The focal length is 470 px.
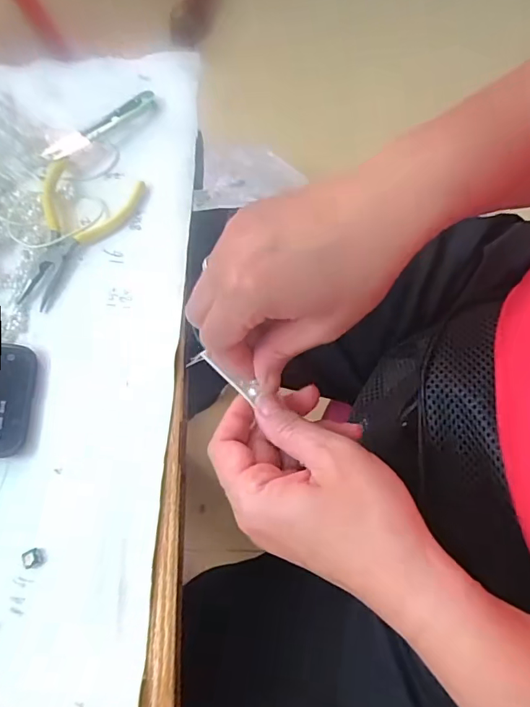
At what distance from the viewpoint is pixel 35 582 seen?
0.939ft

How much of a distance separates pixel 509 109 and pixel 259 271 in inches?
5.90

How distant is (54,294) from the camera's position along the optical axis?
1.141ft

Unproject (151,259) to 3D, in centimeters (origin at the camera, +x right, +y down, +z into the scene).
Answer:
(-8.6, -7.1, 35.7)

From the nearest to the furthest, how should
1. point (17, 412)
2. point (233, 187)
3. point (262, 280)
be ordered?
point (262, 280) < point (17, 412) < point (233, 187)

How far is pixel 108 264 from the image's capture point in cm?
35.7

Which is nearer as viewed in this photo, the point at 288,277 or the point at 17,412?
the point at 288,277

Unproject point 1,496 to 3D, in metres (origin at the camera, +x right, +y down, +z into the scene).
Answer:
(-0.169, 0.091, 0.304)

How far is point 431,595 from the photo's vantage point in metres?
0.19

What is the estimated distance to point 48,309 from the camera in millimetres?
346

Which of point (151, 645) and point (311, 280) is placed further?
point (151, 645)

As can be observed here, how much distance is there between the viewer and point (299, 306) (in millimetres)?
213

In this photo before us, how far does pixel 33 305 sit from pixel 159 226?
0.361 ft

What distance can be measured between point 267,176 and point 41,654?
2.492 ft

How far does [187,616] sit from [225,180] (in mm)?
711

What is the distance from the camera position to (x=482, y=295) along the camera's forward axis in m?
0.36

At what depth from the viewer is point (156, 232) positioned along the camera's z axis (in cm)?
36.4

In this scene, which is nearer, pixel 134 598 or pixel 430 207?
pixel 430 207

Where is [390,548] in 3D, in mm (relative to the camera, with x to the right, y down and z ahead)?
(51, 79, 192)

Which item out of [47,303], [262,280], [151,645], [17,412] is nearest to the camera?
[262,280]

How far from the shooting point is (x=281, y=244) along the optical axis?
20.6cm

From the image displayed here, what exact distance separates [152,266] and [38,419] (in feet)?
0.44

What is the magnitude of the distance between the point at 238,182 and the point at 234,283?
2.358 feet
